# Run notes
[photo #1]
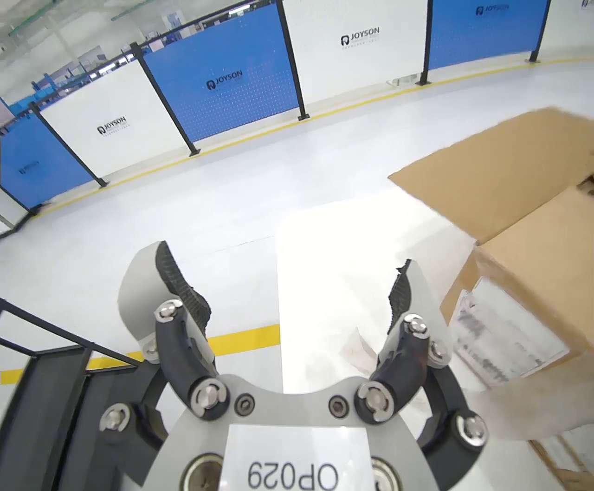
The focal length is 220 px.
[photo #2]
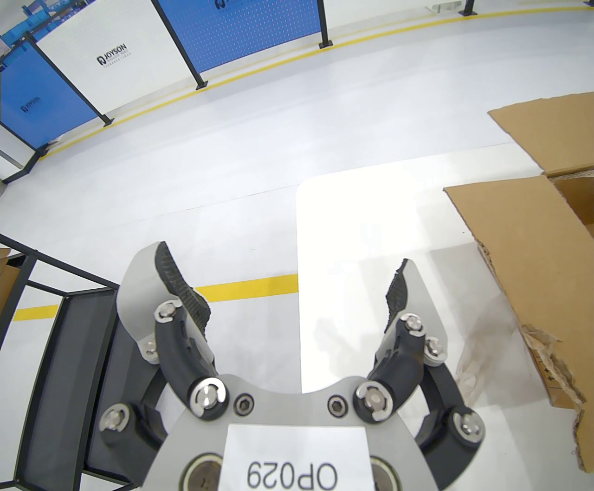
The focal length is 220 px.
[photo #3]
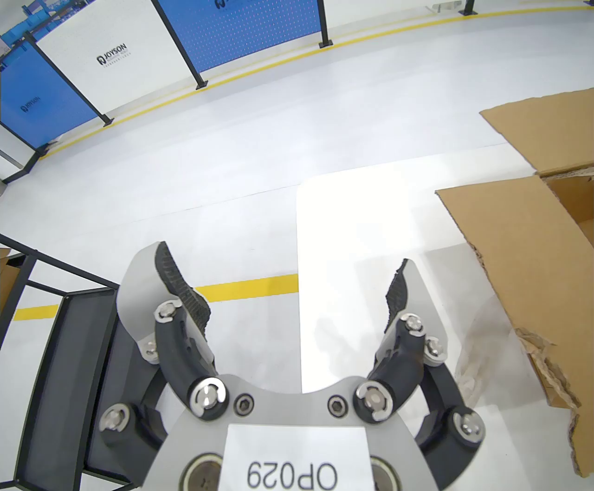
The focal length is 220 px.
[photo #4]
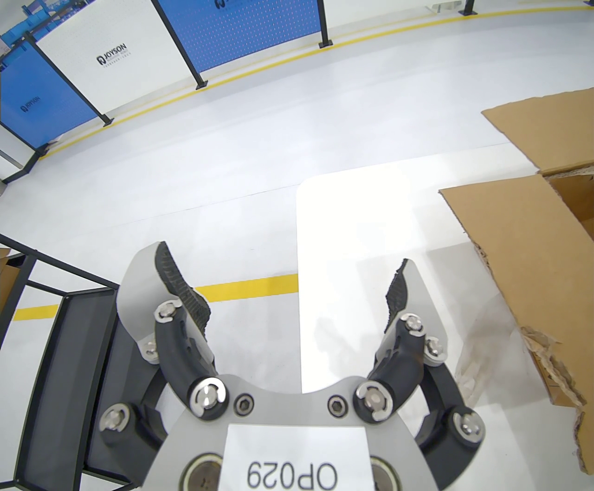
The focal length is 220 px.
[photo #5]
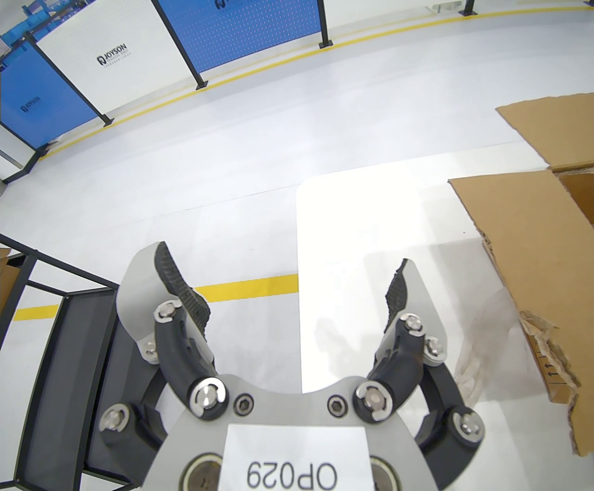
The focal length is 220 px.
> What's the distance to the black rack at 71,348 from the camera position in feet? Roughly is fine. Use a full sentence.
From the viewpoint of this photo, the black rack at 71,348 is 3 ft away.
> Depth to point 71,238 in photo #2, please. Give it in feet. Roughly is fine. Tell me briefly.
The scene depth at point 71,238 in photo #2 is 6 ft.
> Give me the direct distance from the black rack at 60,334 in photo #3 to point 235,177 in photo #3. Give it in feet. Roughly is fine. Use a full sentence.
The vector from the black rack at 60,334 in photo #3 to point 235,177 in photo #3 has a length of 4 ft.
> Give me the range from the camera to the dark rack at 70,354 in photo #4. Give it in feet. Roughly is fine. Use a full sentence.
The dark rack at 70,354 in photo #4 sits 3 ft from the camera.
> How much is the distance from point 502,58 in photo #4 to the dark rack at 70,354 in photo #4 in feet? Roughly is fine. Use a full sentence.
Measured point to point, point 502,58 in photo #4 and the dark rack at 70,354 in photo #4 are 10 ft apart.
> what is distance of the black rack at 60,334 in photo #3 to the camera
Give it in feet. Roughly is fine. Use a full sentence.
The black rack at 60,334 in photo #3 lies at roughly 3 ft from the camera.
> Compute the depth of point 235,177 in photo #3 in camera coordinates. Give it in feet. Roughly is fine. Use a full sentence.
Relative to the camera, point 235,177 in photo #3 sits at a depth of 5 ft.
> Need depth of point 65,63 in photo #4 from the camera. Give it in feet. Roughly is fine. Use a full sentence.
The z-distance from the camera to point 65,63 in photo #4 is 7 ft.
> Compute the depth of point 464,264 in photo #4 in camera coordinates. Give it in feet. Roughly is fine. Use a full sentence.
Measured from the camera, point 464,264 in photo #4 is 1 ft away.
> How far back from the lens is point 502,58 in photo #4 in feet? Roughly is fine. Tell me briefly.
The depth of point 502,58 in photo #4 is 5 ft.
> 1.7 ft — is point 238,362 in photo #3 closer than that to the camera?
No
